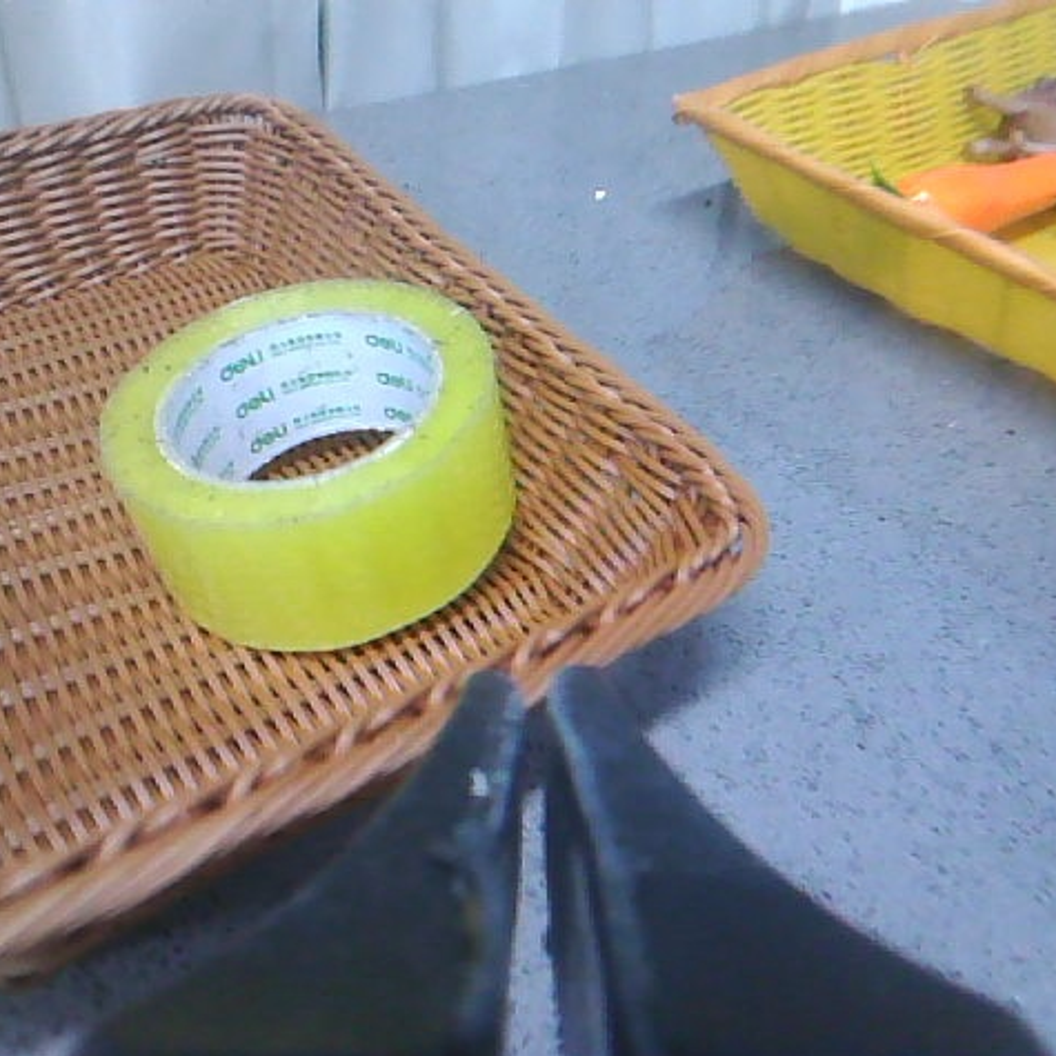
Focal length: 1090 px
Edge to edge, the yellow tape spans 101 millimeters.
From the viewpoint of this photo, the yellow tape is 274 millimeters away.
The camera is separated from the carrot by 479 millimeters.
